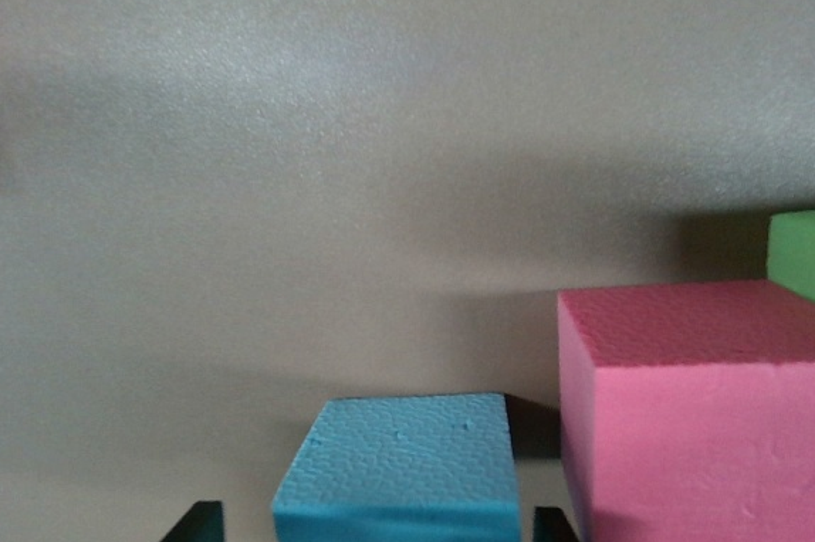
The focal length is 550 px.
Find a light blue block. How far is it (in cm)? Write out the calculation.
Position in the image: (398, 500)
Opposite edges: (277, 536), (518, 527)
Span in pixels = √((518 − 277)² + (536 − 527)²) = 241 px
True span ≈ 5.8 cm
Distance from the camera = focal length × true span / span in pixels = 550 × 5.8 / 241 = 13.2 cm
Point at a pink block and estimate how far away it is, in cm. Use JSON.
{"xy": [713, 396], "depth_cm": 11.3}
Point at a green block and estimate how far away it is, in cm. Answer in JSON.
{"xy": [814, 244], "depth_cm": 14.0}
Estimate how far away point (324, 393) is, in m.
0.188
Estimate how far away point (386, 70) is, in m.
0.153
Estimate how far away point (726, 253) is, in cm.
16.0
